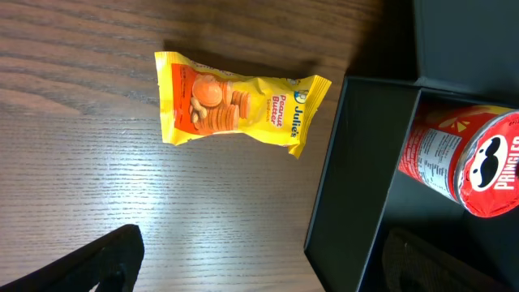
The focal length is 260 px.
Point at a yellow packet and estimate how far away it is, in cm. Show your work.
Position in the image: (216, 101)
Opposite edges: (160, 96), (310, 120)
Apparent size = sqrt((310 - 160)**2 + (120 - 96)**2) = 152 px
Physical size ~ 11.1 cm
Distance = focal length * physical size / apparent size = 260 * 11.1 / 152 = 19.0 cm
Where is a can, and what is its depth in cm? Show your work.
Position in the image: (460, 155)
Opposite edges: (458, 202), (461, 107)
Apparent size = sqrt((461 - 458)**2 + (202 - 107)**2) = 95 px
Physical size ~ 6.3 cm
Distance = focal length * physical size / apparent size = 260 * 6.3 / 95 = 17.2 cm
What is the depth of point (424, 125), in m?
0.19
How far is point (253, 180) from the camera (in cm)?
23.9
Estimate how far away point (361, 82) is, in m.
0.21
